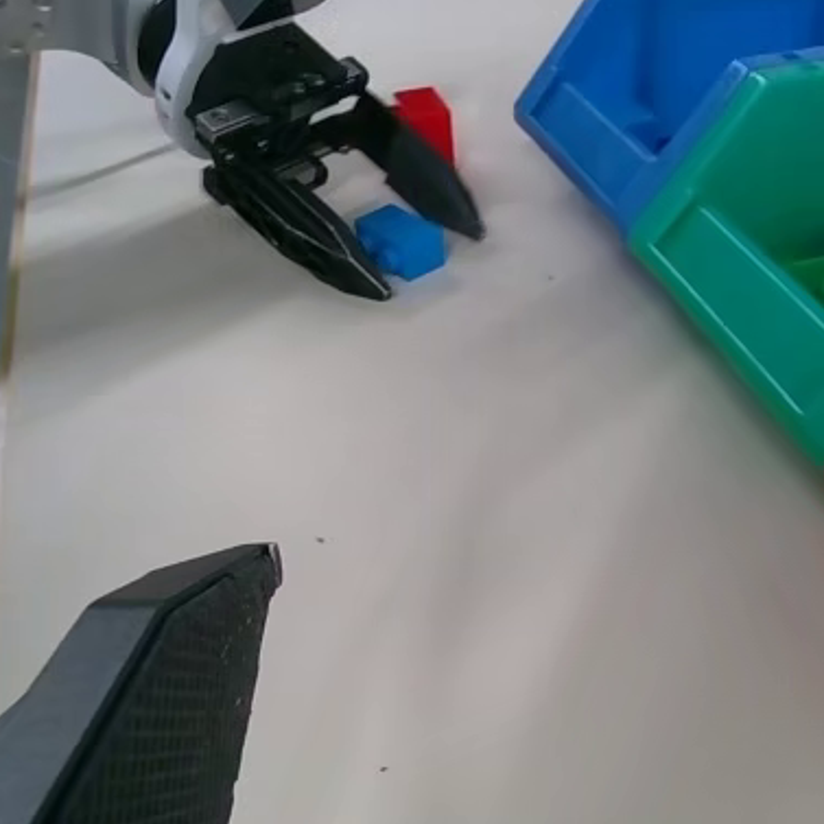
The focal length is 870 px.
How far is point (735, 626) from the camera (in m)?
0.218
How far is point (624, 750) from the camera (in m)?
0.195
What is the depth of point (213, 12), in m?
0.304
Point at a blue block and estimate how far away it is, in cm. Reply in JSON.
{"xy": [401, 239], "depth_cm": 32.6}
